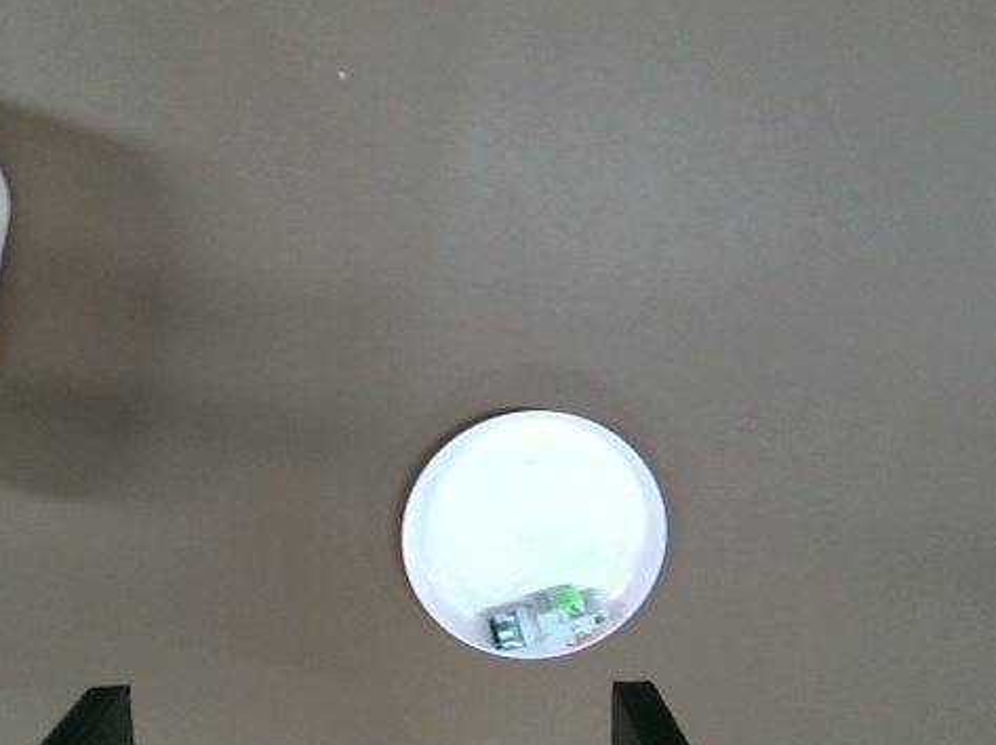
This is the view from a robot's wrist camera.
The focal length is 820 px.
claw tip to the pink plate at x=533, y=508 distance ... 0.429 m
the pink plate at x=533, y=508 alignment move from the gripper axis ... 0.092 m right, then 0.064 m down
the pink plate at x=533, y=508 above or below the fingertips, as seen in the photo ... above
